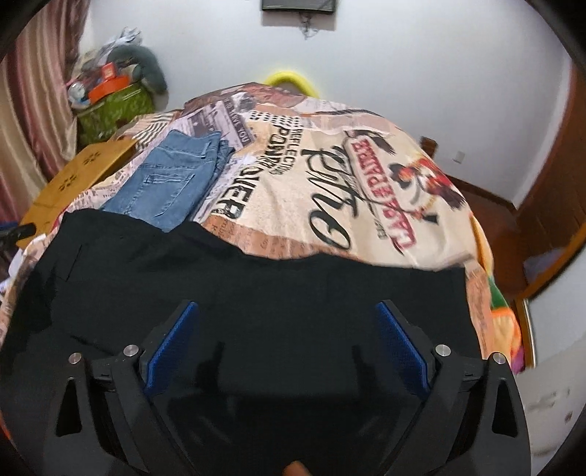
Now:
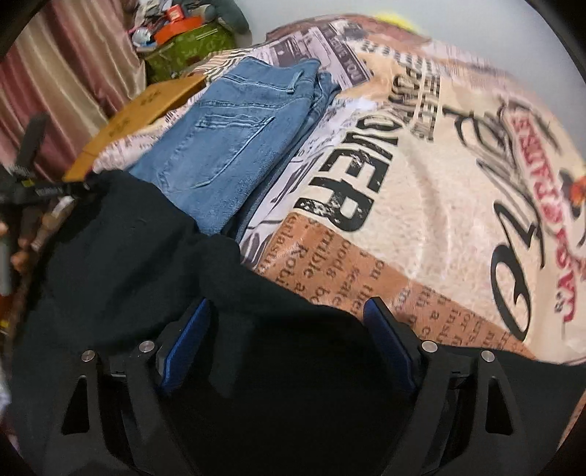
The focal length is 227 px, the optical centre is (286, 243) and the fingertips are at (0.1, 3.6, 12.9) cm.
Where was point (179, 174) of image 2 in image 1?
[139, 212]
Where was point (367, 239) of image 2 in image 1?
[243, 220]
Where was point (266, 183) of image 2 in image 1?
[194, 210]
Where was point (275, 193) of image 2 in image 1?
[200, 214]
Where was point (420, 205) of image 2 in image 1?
[269, 204]
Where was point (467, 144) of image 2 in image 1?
[312, 169]
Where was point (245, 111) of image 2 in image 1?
[176, 171]
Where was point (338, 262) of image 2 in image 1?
[231, 231]
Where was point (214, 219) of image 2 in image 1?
[172, 226]
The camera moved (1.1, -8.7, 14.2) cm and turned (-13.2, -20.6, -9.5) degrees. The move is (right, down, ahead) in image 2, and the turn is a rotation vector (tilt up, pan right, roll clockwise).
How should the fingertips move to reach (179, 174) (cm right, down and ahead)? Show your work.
Same point in image 1: (139, 212)
Lens distortion: too large to triangulate
Estimated depth: about 21.4 cm
Right of the camera: about -11.4 cm
Down from the camera: about -7.3 cm
Offset = (right, down, depth) - fingertips = (-11.4, -7.3, 21.4) - (0.1, 3.6, 12.9) = (-11.5, -10.9, 8.5) cm
Is that point where the fingertips would close? no
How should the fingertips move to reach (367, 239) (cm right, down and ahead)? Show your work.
Same point in image 1: (243, 220)
Lens distortion: small
Without the rotation = (243, 220) rotated by (13.2, 20.6, 9.5) degrees = (335, 164)
Shift in y = 164 - 239 = -75 px
Pixels from centre = 164 - 243 = -79 px
Depth = (focal length * move down - pixels from centre * move ahead) / shift = (227 * (-8.7) - (-79) * 14.2) / (-75) = (-1974.9 - (-1121.8)) / (-75) = -853.1 / (-75) = 11.4 cm
Right of the camera: about 4.2 cm
Down from the camera: about -0.2 cm
Offset = (right, down, depth) - fingertips = (4.2, -0.2, 11.4) - (0.1, 3.6, 12.9) = (4.1, -3.8, -1.5) cm
Is that point where the fingertips would close? no
